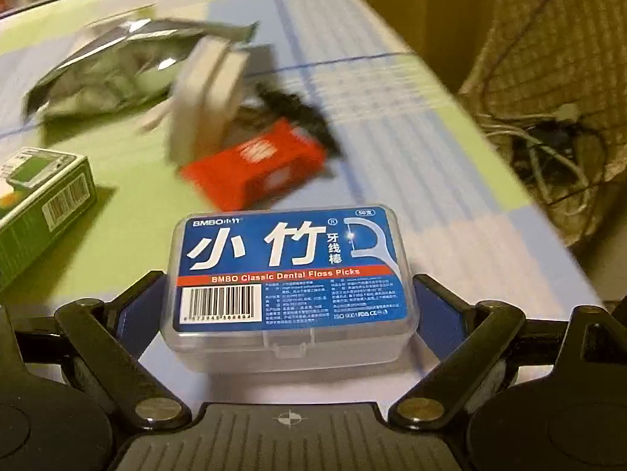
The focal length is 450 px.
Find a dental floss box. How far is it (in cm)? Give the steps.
Position in the image: (268, 289)
Edges: (166, 296), (412, 283)
Apparent span = √((412 − 166)² + (296 − 283)²) = 246 px
Physical span ≈ 7.0 cm
Distance from the camera = focal length × physical span / apparent span = 450 × 7.0 / 246 = 12.8 cm
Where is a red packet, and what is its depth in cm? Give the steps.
Position in the image: (278, 160)
Edges: (204, 193), (312, 140)
Apparent span = √((312 − 204)² + (193 − 140)²) = 120 px
Physical span ≈ 6.7 cm
Distance from the camera = focal length × physical span / apparent span = 450 × 6.7 / 120 = 25.1 cm
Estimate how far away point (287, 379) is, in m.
0.165
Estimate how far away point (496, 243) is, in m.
0.205
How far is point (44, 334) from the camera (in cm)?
7.8
